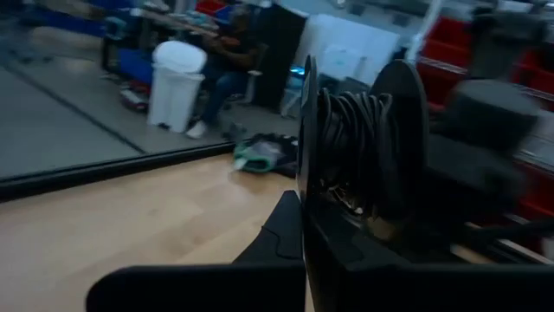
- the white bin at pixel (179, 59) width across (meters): 0.41
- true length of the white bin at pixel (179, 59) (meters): 0.83
